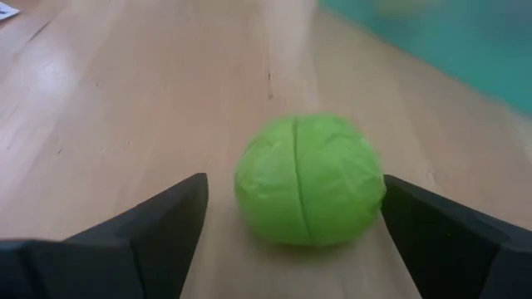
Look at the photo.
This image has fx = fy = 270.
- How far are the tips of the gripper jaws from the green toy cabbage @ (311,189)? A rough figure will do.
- 0.02 metres
